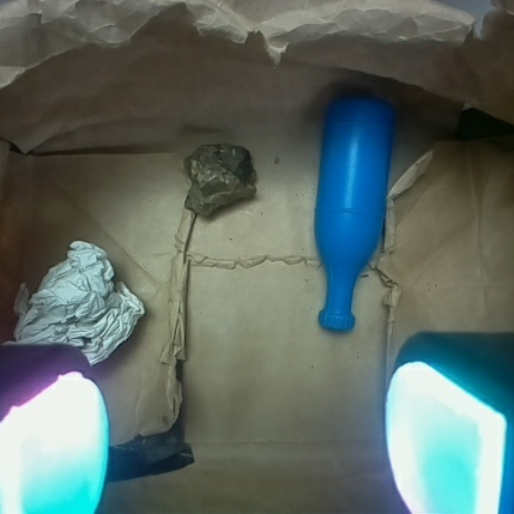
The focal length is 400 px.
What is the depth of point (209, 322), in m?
0.20
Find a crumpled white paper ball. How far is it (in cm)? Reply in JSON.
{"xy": [80, 302], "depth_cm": 17.2}
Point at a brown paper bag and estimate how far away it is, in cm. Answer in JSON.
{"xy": [224, 11], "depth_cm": 11.4}
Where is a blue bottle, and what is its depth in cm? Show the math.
Pixel: (354, 195)
Endpoints: (337, 331), (362, 97)
Apparent span = √((362 − 337)² + (331 − 97)²) = 235 px
Physical span ≈ 11.2 cm
Depth = focal length × physical span / apparent span = 400 × 11.2 / 235 = 19.1 cm
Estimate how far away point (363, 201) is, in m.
0.18
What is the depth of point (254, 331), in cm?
20.4
